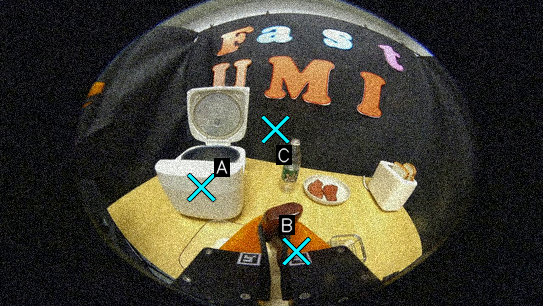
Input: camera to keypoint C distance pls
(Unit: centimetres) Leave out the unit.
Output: 76.2
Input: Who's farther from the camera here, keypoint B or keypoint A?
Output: keypoint A
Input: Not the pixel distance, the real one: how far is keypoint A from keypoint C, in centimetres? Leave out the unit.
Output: 58.7
